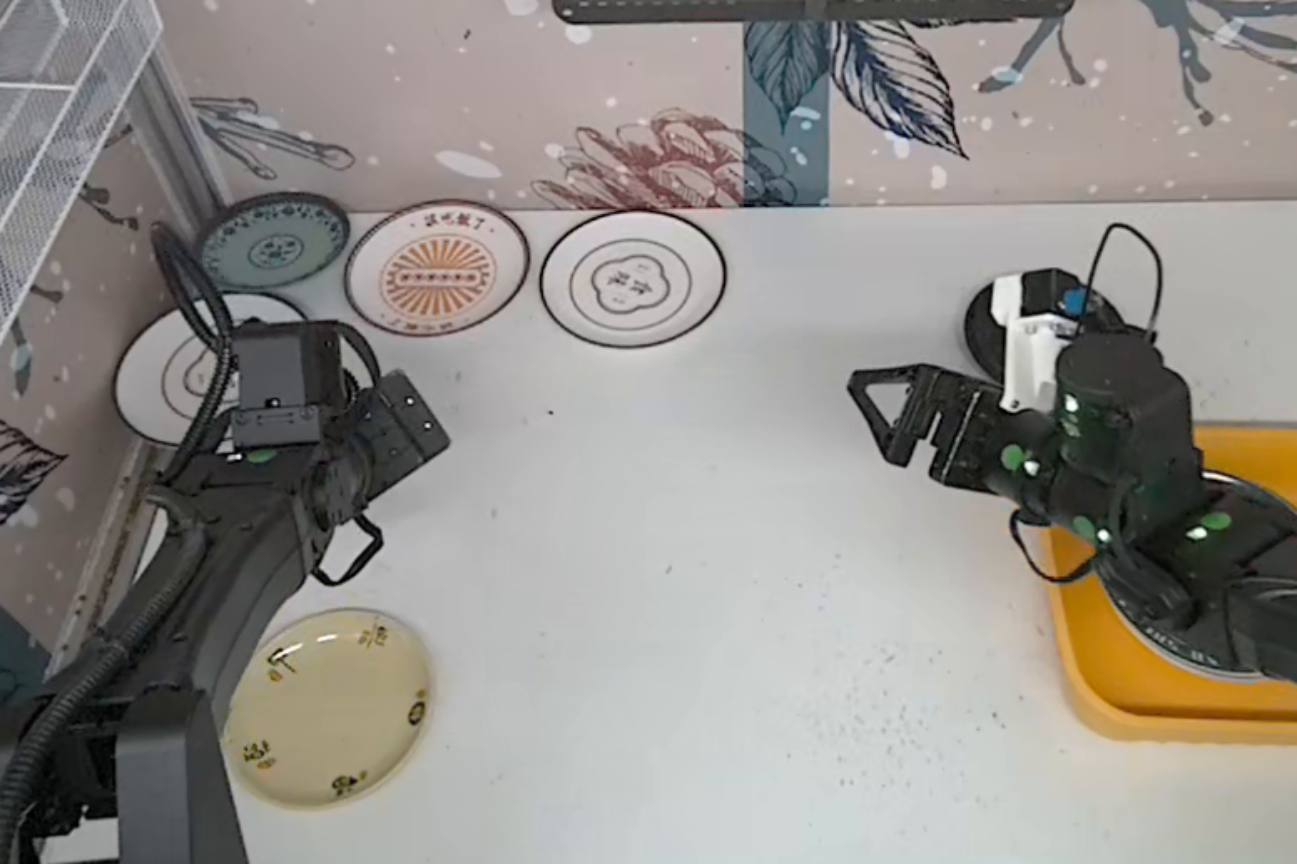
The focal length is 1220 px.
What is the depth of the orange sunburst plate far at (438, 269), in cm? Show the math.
Real size ≈ 18.2 cm
Endpoints: (345, 269), (530, 269)
Size in pixels = 530 - 345 = 185 px
Distance from the camera = focal length × real size / size in pixels = 1220 × 18.2 / 185 = 120.0 cm
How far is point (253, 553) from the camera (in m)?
0.581
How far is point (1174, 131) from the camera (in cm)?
120.3
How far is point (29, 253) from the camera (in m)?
0.787
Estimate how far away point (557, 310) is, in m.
1.138
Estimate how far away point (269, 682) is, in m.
0.917
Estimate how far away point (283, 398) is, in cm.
70.2
